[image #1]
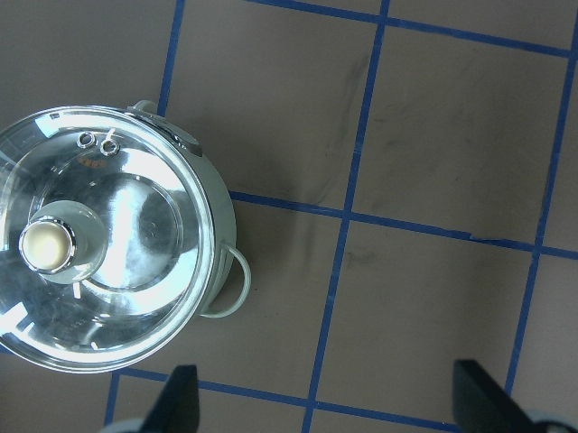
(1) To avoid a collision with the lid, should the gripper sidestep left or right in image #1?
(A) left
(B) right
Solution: (B) right
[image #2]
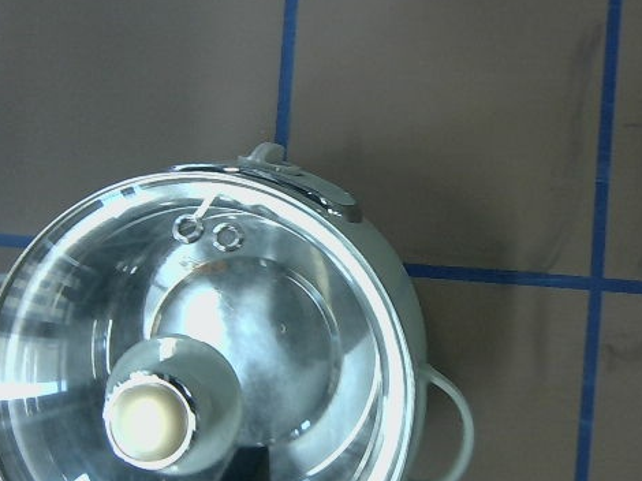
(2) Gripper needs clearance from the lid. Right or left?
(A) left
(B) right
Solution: (B) right
